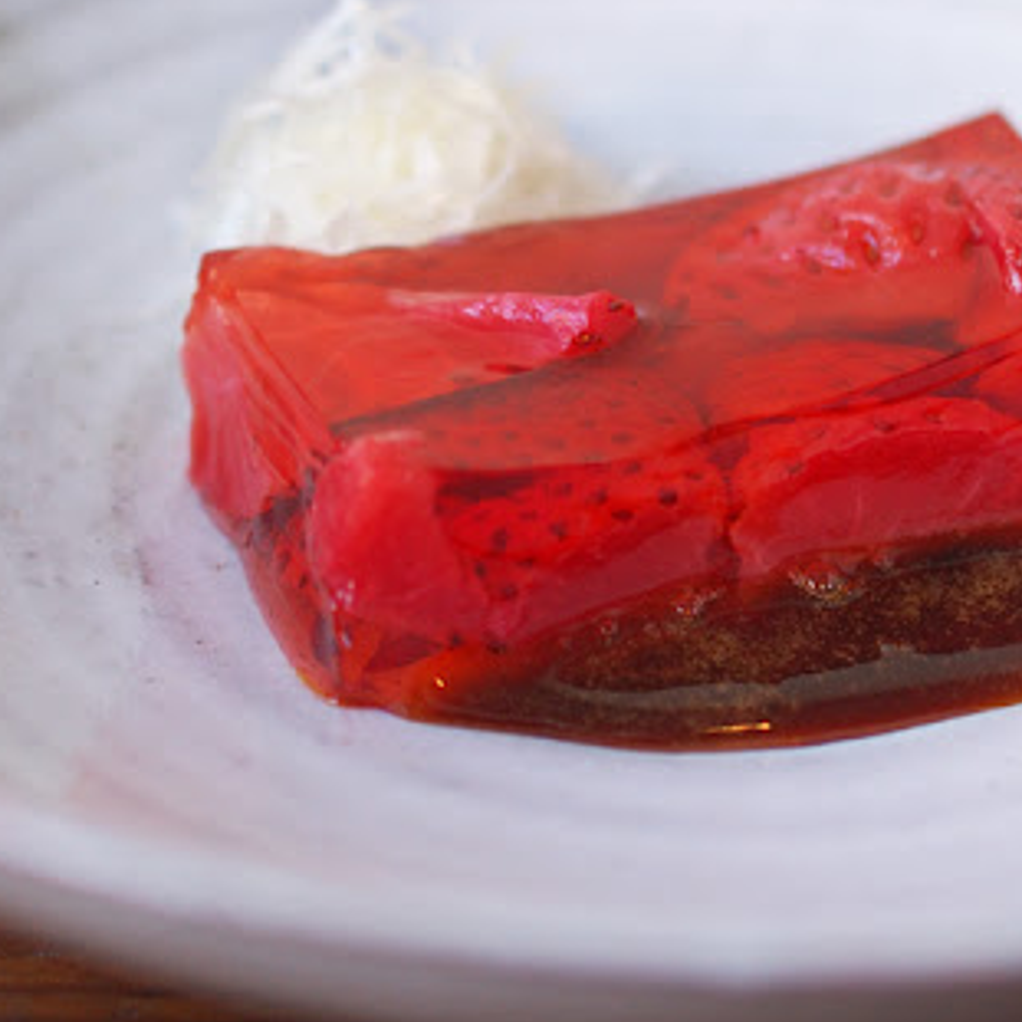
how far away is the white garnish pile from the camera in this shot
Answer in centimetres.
25.4 centimetres
